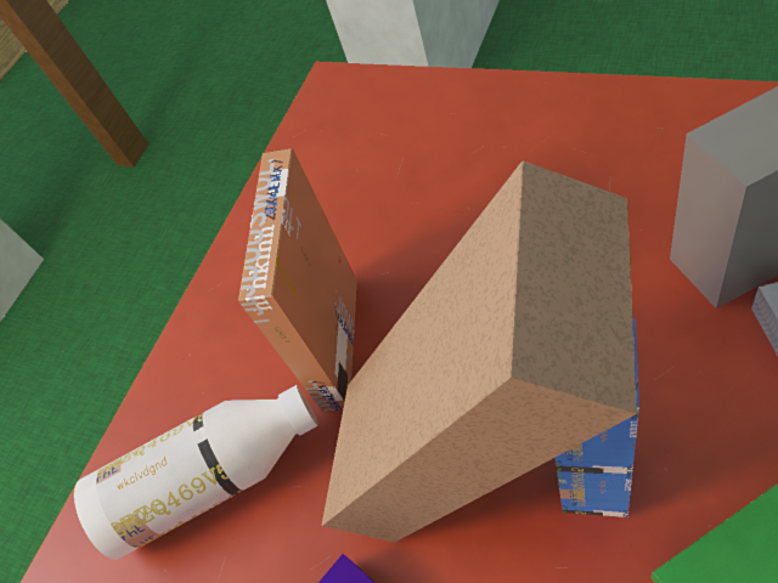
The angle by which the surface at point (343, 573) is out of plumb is 90°.
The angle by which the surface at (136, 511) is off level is 46°.
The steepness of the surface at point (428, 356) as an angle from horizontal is 57°.
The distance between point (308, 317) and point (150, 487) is 14.2 cm.
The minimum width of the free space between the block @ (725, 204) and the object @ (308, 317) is 22.6 cm.
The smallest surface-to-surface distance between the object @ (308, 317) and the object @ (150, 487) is 0.4 cm.
